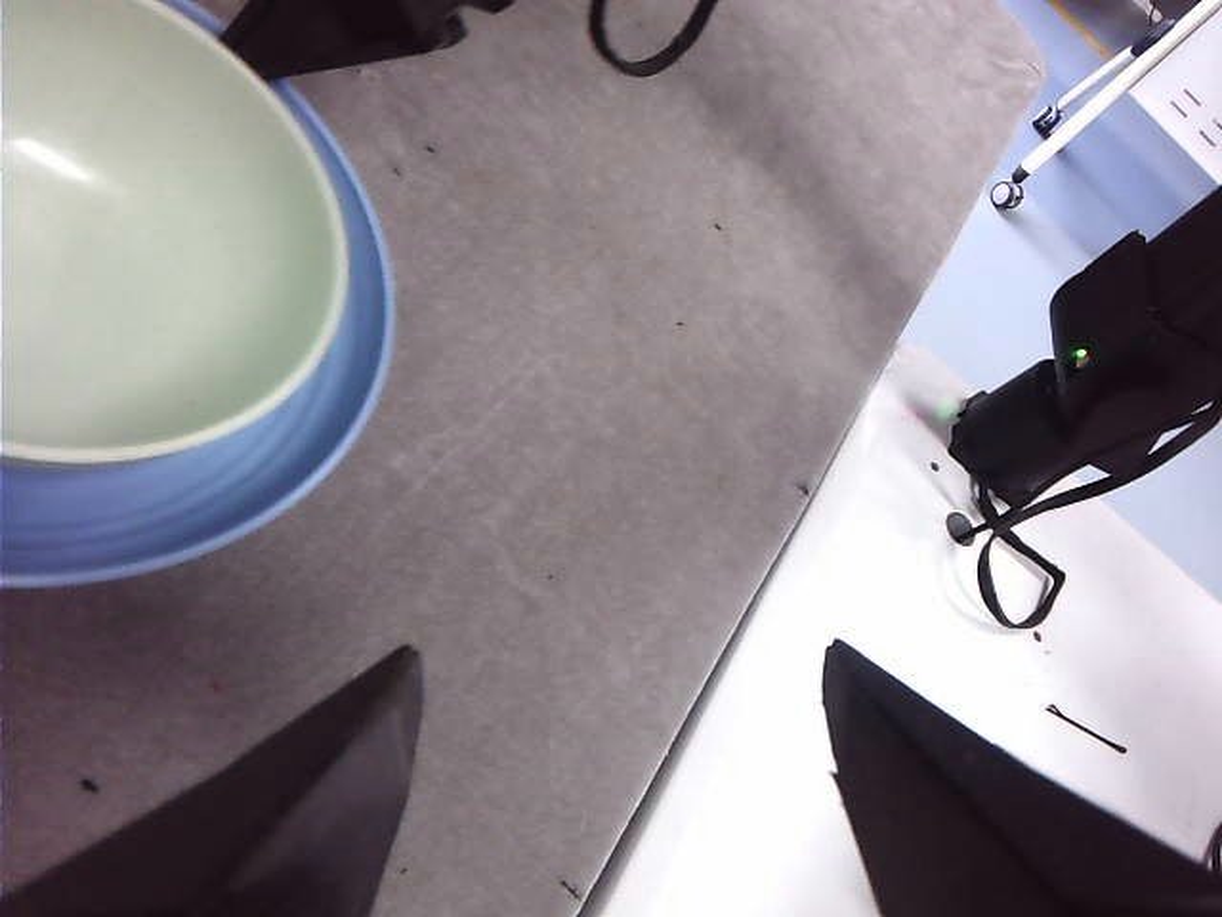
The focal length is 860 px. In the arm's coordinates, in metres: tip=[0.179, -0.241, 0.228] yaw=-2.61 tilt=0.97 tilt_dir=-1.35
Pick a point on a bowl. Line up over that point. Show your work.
Bowl: at (144, 230)
Spot straight below the gripper: (379, 850)
Offset right in the image ≈ -0.110 m
Offset up in the image ≈ 0.168 m
Image right, in the arm's axes = (cos(yaw), sin(yaw)) = (cos(-2.61), sin(-2.61)) = (-0.862, -0.507)
Image up, in the arm's axes = (-sin(yaw), cos(yaw)) = (0.507, -0.862)
Move = offset right × image right + offset up × image up = -0.110 × (-0.862, -0.507) + 0.168 × (0.507, -0.862) = (0.180, -0.089) m
New position = tip + move = (0.179, -0.241) + (0.180, -0.089) = (0.359, -0.330) m
Length of the move = √(0.180² + (-0.089)²) = 0.201 m
Lined up to begin with (within 0.02 m)? 0.201 ≥ 0.02, so no
